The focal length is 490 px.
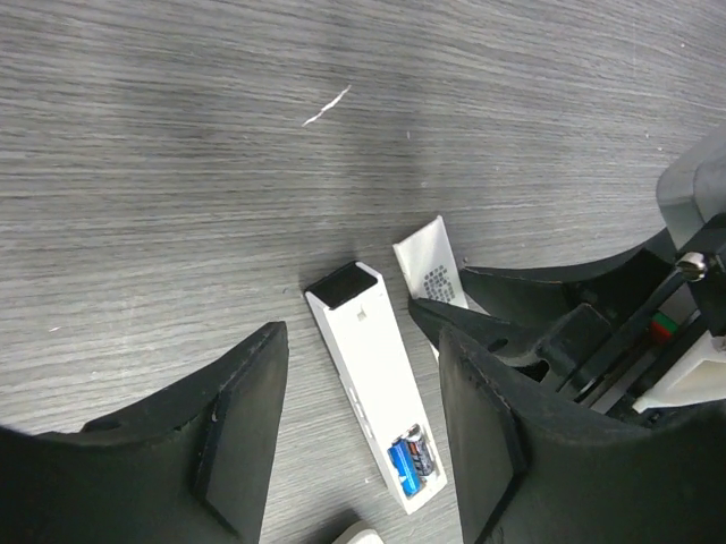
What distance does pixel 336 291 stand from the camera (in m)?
0.208

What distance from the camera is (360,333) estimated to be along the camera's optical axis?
210 millimetres

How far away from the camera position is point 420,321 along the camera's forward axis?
9.58 inches

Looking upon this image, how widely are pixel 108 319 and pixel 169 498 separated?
5.19 inches

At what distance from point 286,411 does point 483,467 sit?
15.5cm

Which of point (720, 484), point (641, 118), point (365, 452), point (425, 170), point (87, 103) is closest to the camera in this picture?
point (720, 484)

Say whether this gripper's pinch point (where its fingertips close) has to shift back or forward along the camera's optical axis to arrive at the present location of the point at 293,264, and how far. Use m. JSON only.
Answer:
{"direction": "forward", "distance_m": 0.059}

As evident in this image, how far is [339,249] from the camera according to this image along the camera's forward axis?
0.717 ft

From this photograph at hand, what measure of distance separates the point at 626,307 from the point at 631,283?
0.011 metres

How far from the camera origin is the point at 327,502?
267 millimetres

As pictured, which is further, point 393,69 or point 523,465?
point 393,69

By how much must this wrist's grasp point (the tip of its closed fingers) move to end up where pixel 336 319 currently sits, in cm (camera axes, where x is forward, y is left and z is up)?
(5.3, 1.0, -0.1)

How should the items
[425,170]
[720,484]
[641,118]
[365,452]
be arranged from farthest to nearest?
[641,118]
[365,452]
[425,170]
[720,484]

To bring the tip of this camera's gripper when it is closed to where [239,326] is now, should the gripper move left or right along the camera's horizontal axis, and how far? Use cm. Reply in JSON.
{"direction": "left", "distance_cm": 5.0}

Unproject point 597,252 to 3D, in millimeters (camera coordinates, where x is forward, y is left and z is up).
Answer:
(329, -159, 13)

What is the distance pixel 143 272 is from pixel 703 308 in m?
0.170

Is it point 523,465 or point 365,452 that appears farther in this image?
point 365,452

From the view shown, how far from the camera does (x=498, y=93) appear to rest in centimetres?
23.8

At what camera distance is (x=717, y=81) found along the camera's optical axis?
1.119ft

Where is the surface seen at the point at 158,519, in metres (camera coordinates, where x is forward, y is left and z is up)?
(0.061, 0.026, -0.031)

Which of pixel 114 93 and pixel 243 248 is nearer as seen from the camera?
pixel 114 93

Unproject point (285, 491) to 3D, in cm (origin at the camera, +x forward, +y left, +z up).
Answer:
(24.7, 3.9, -11.1)

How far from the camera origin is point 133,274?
17.6 cm

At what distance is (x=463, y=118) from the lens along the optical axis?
0.232 m

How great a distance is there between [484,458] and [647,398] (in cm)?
7.2

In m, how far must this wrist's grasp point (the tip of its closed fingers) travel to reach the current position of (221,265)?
0.072

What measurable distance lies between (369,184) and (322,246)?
3.4cm
